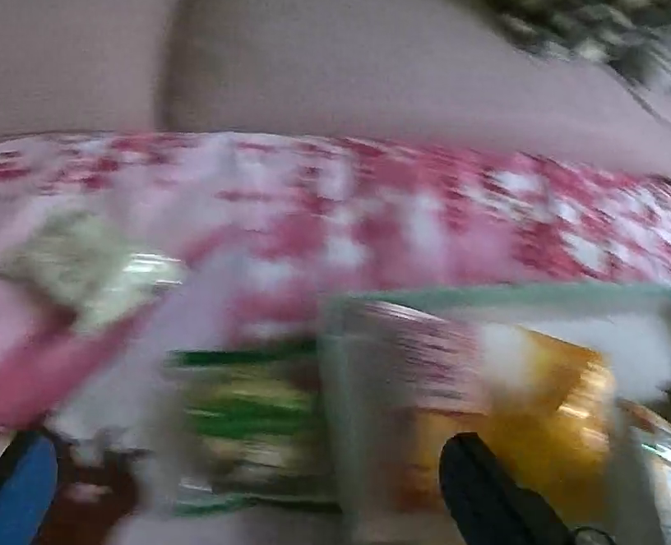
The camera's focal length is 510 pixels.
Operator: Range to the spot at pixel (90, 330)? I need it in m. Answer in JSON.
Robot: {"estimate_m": 0.214}
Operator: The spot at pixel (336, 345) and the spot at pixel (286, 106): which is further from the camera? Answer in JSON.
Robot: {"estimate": "spot at pixel (286, 106)"}
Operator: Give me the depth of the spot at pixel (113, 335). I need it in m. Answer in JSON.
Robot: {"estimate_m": 0.226}
